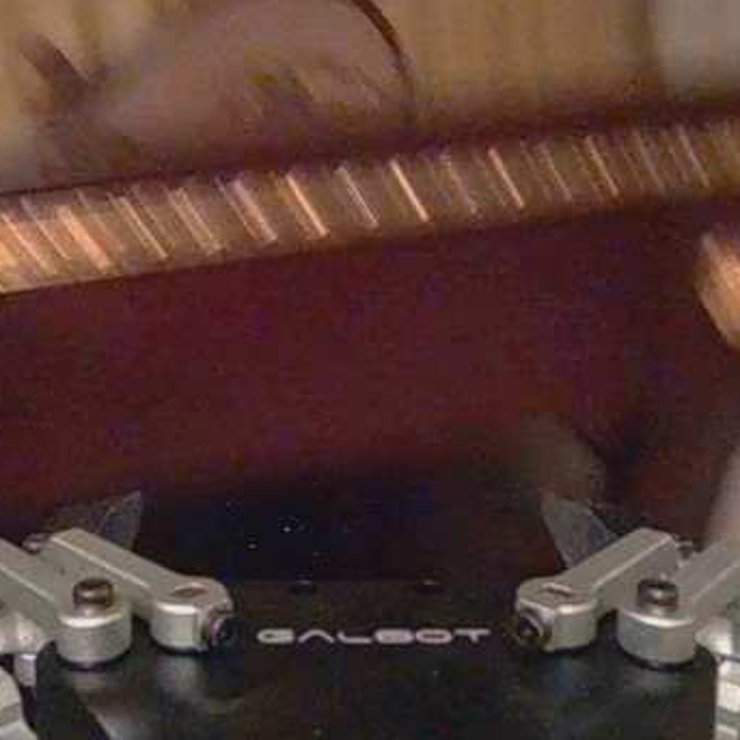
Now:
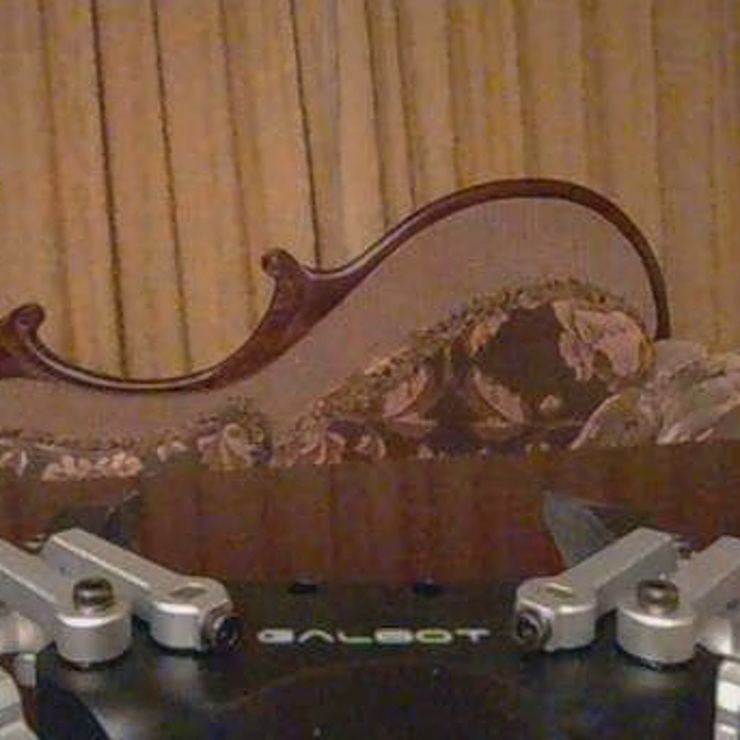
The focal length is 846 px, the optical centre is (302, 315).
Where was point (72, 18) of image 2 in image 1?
out of view
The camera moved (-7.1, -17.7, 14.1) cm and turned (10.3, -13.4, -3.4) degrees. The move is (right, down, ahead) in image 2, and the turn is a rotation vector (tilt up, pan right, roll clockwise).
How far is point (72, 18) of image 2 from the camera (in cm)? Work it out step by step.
Same point in image 1: out of view, so can't triangulate
Depth by eye ≈ 229.7 cm
